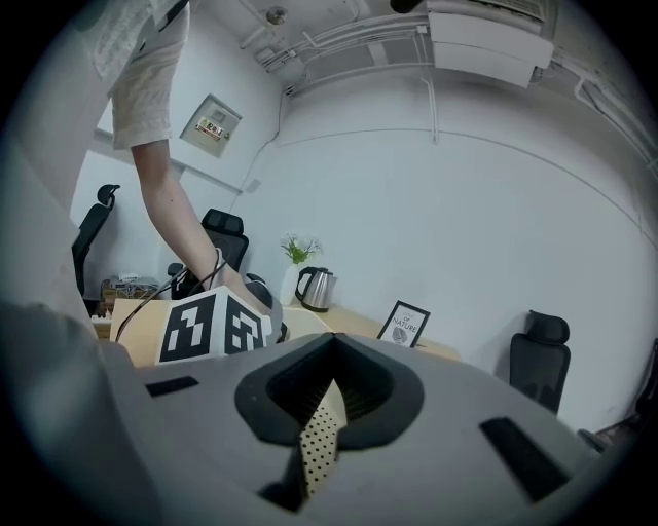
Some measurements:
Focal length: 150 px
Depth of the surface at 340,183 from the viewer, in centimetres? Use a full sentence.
Measured from the camera, the surface at 340,183 is 104 cm away.
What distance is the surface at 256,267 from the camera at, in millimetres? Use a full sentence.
From the lens, the surface at 256,267 is about 1357 mm away.
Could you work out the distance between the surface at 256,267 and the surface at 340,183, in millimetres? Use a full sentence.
Taking depth into account, the surface at 256,267 and the surface at 340,183 are 1029 mm apart.
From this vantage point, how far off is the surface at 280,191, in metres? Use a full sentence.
The surface at 280,191 has a depth from the camera of 1.32 m.
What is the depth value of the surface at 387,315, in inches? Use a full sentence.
Along the camera's viewing axis, the surface at 387,315 is 32 in out.
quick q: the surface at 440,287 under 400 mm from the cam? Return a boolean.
False
